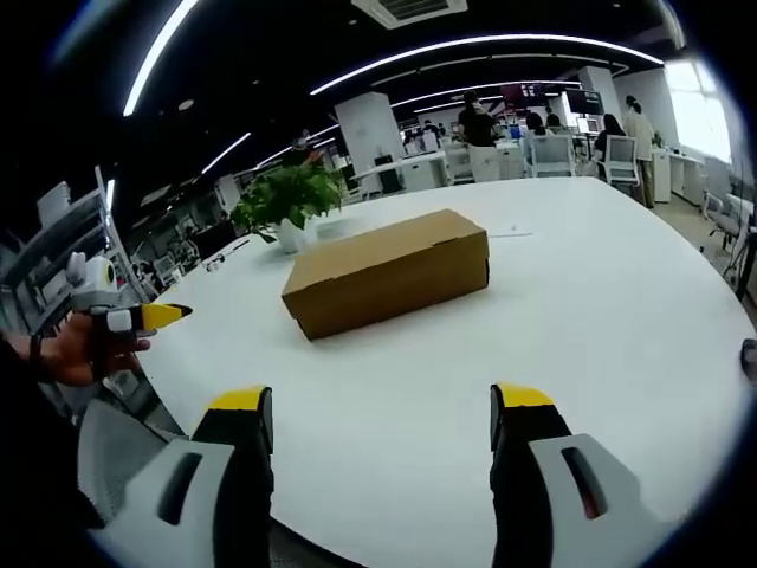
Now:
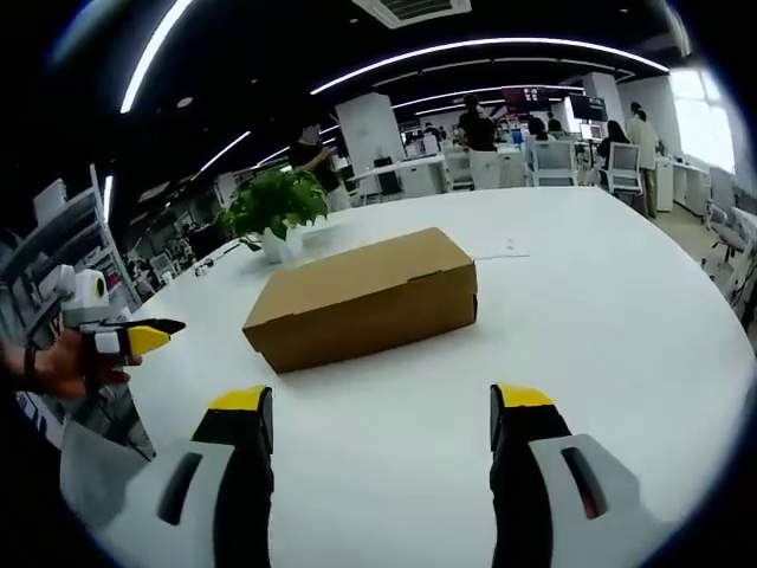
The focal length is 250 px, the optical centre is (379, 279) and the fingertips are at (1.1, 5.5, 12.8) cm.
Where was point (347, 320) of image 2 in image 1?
[378, 283]
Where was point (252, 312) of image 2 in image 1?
[289, 281]
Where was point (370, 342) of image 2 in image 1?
[392, 307]
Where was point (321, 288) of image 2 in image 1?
[353, 258]
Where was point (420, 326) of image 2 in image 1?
[438, 290]
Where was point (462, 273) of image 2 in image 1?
[476, 239]
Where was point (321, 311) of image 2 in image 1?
[356, 275]
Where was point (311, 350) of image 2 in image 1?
[344, 314]
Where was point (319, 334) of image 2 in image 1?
[353, 297]
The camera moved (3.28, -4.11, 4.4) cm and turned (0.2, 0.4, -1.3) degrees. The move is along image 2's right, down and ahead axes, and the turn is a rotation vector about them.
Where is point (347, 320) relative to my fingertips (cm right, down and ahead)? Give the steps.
Same point in image 1: (378, 283)
Lens distortion: small
Without the rotation = (378, 283) rotated by (-0.2, -0.4, 1.3) degrees = (376, 284)
Disparity in y = 284 − 320 = -36 px
Pixels from centre = 284 − 279 = 5 px
Depth = (focal length × move down − pixels from centre × move ahead) / disparity = (250 × (-4.11) − 5 × 4.4) / (-36) = (-1027.5 − 22) / (-36) = -1049.5 / (-36) = 29.2 cm
Right of the camera ≈ -3.9 cm
Down from the camera ≈ 4.8 cm
Offset = (right, down, depth) − fingertips = (-3.9, 4.8, 29.2) − (1.1, 5.5, 12.8) = (-5.0, -0.7, 16.4) cm
Would the fingertips close on that exact spot? no
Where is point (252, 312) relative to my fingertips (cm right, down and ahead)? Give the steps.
Same point in image 1: (289, 281)
Lens distortion: too large to triangulate
Depth by eye ≈ 30.8 cm
Right of the camera ≈ -17.4 cm
Down from the camera ≈ 4.6 cm
Offset = (right, down, depth) − fingertips = (-17.4, 4.6, 30.8) − (1.1, 5.5, 12.8) = (-18.5, -0.9, 18.0) cm
Would the fingertips close on that exact spot? no
